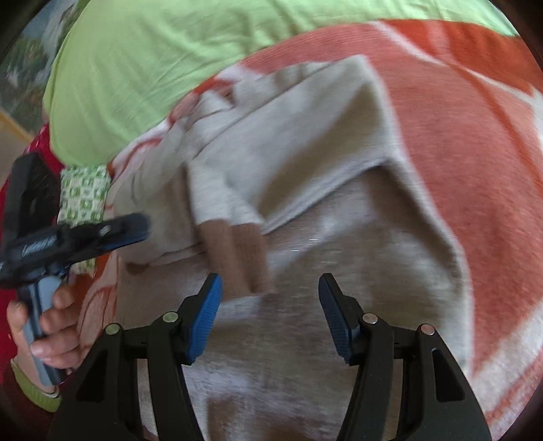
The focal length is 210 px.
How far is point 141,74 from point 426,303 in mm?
486

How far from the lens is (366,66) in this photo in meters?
0.164

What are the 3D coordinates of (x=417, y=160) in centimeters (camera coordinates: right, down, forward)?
(12.3, -5.3, 13.6)

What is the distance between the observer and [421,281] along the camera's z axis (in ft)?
0.339

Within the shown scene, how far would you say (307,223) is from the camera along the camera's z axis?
181 millimetres

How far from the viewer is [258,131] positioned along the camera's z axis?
222mm

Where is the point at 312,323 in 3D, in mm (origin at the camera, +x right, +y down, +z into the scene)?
(33, 77, 146)

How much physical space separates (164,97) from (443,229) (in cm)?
46.1

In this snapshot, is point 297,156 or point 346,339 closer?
point 346,339

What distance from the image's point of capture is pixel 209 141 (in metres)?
0.251

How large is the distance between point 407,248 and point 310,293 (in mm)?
82

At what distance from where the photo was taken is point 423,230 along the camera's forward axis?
4.64 inches

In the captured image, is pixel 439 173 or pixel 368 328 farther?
pixel 439 173

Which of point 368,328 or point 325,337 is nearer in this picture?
point 368,328

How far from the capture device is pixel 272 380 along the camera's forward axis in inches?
4.81

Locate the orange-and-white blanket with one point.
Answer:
(475, 136)

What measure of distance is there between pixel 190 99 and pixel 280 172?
0.269 meters

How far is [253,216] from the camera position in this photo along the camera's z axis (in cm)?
18.8
